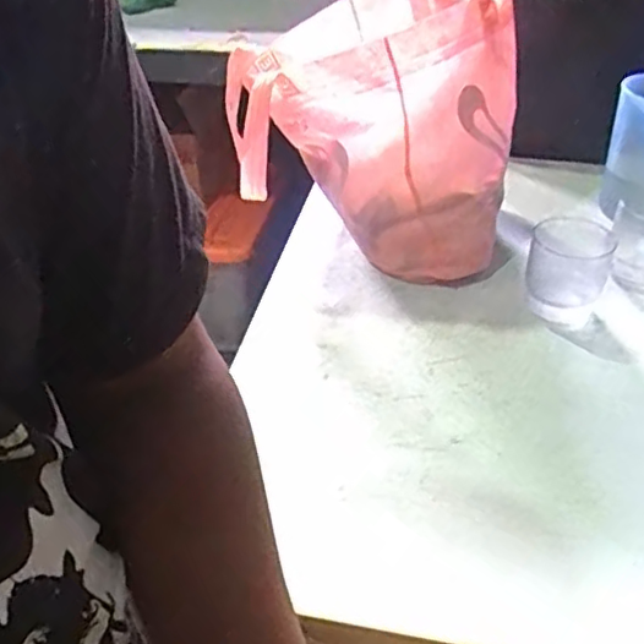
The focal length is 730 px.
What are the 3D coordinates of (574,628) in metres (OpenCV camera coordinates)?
(0.185, 0.224, 0.538)

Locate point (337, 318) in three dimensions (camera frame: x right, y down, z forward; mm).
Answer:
(17, -3, 813)

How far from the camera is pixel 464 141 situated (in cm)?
84.8

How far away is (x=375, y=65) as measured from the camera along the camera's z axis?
0.775 meters

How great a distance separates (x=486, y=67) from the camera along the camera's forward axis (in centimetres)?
82.9

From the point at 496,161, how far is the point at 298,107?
0.242 m

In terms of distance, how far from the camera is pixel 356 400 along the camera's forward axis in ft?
2.315

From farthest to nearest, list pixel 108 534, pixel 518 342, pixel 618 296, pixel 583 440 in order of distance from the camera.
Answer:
pixel 618 296, pixel 518 342, pixel 583 440, pixel 108 534

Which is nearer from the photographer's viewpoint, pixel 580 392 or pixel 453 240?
pixel 580 392

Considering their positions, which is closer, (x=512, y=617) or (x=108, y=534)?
(x=108, y=534)

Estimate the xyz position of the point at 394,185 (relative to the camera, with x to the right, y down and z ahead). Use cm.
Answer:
(8.5, -16.0, 85.4)

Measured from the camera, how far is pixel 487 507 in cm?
60.7

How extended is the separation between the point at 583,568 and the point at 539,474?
95 millimetres

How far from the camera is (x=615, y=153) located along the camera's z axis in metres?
1.037

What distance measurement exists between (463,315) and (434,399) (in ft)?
0.517

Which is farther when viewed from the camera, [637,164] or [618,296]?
[637,164]

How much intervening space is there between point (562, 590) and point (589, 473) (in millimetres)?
120

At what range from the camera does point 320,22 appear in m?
0.925

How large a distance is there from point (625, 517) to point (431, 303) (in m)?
0.333

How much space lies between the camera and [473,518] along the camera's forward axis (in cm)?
60.1

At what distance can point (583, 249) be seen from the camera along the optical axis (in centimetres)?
81.4

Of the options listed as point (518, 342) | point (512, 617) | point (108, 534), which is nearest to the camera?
point (108, 534)

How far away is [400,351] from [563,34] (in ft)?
2.222
